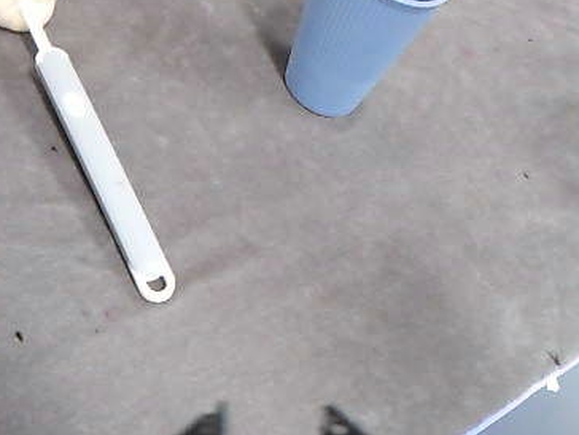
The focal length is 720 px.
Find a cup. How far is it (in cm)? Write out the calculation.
Pixel: (361, 29)
Edges: (305, 1), (413, 35)
Span in the image = sqrt((413 - 305)**2 + (35 - 1)**2) = 113 px
Real span ~ 7.0 cm
Distance from the camera = focal length * real span / span in the image = 720 * 7.0 / 113 = 44.6 cm
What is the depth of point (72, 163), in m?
0.405
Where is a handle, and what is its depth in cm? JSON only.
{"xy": [150, 268], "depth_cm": 37.4}
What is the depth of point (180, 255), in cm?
39.7
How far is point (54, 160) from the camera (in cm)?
40.2
